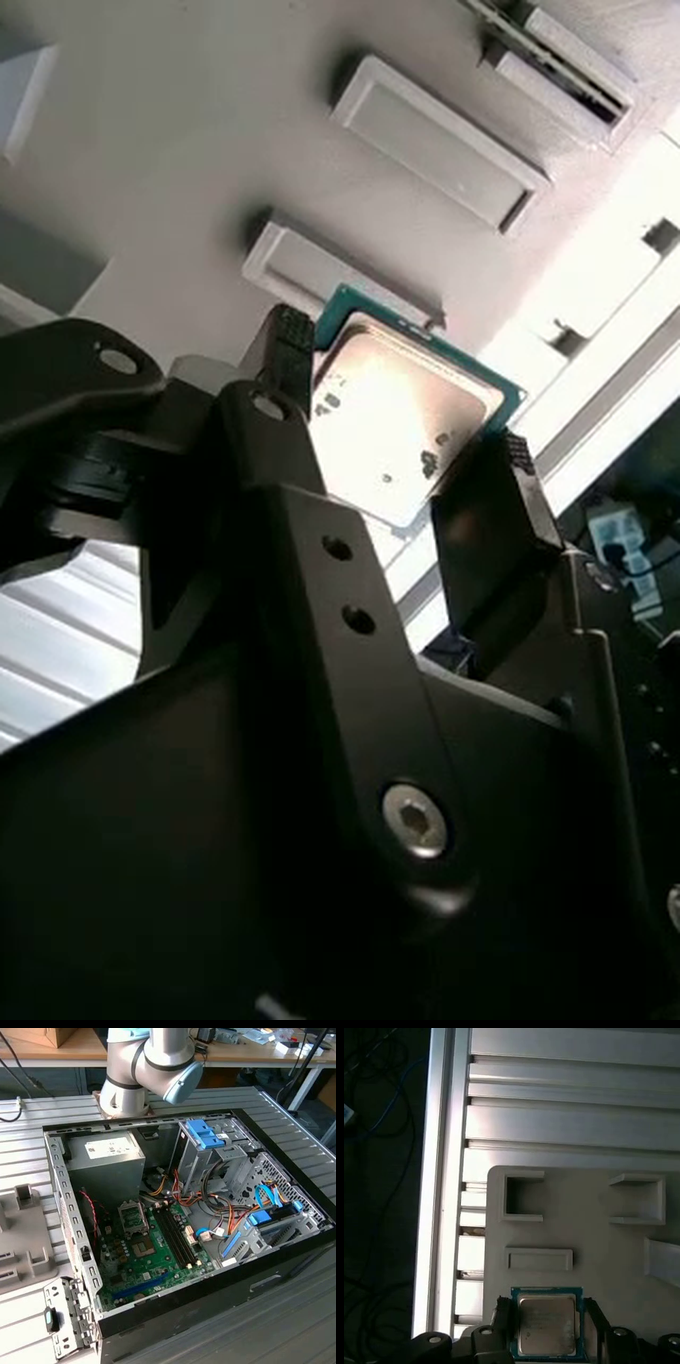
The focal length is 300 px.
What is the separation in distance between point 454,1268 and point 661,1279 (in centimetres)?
18.6

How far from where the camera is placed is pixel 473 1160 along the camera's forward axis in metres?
0.272

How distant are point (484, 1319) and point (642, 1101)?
0.246 metres

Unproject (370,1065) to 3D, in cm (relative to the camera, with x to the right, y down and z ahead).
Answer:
(-54.6, -50.6, 115.9)

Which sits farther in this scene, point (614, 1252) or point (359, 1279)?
point (359, 1279)

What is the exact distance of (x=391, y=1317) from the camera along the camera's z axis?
3.675ft

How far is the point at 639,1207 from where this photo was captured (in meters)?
0.254

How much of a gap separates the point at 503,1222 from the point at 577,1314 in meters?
0.125

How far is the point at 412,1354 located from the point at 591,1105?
0.246m

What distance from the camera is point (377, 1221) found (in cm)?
113.4

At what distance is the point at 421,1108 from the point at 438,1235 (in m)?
0.992

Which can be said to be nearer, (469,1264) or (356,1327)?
(469,1264)

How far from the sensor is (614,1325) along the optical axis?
255 mm

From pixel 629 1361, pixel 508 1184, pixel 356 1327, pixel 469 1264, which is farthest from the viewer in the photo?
pixel 356 1327

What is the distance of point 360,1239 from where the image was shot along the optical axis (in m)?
1.133

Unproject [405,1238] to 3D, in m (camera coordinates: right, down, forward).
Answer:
(-0.402, 0.160, 1.128)

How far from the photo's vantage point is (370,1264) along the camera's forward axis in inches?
44.43

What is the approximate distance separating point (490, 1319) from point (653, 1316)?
144 millimetres

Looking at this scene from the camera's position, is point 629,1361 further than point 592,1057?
No

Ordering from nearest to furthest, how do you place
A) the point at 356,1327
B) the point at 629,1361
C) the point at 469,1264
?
the point at 629,1361, the point at 469,1264, the point at 356,1327

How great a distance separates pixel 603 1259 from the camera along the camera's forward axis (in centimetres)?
25.7

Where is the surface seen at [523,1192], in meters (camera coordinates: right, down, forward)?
(0.011, -0.003, 0.260)

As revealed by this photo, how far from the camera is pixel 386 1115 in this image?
115.1cm
